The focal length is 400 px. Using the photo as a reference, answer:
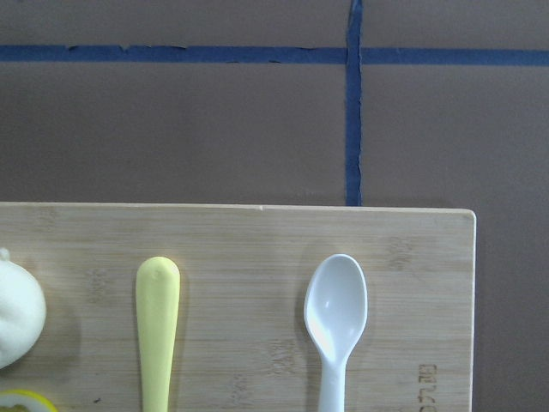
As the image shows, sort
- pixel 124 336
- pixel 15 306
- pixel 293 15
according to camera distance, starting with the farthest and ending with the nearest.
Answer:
pixel 293 15, pixel 124 336, pixel 15 306

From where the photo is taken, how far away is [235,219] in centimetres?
21.6

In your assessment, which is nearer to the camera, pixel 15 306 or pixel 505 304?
pixel 15 306

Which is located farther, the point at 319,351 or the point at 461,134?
the point at 461,134

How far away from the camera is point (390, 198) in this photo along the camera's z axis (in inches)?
9.24

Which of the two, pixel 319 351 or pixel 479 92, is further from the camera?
pixel 479 92

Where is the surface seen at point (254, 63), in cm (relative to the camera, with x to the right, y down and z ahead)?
(-1.2, -8.5, 23.2)

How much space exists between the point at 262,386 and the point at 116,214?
12.2 centimetres

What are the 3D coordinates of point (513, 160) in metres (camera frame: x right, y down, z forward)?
(0.142, -0.028, 0.237)

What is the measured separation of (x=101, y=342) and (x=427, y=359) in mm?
177

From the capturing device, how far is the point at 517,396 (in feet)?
0.776

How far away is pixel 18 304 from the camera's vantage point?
19.2cm

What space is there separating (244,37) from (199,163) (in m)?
0.078

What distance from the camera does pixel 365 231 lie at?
218mm

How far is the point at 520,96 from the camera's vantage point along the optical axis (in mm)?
238

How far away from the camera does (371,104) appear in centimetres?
23.5

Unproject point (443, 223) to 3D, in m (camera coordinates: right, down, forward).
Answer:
(0.093, 0.008, 0.219)

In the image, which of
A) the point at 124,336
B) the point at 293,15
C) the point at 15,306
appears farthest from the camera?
the point at 293,15

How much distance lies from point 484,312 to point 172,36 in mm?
244

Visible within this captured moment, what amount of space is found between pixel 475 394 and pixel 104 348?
214 millimetres

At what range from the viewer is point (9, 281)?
0.193 m

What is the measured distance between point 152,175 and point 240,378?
0.124m

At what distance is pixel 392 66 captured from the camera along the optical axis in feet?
0.772
